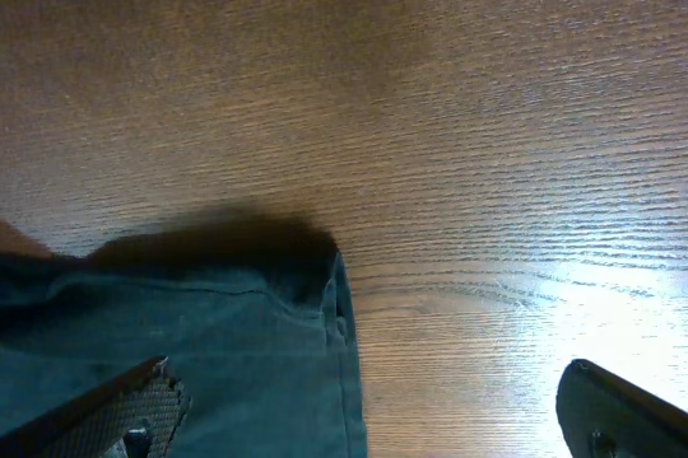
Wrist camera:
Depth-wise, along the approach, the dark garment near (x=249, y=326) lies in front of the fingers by 0.095 m.
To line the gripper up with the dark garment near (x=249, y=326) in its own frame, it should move 0.060 m to the left and 0.060 m down.
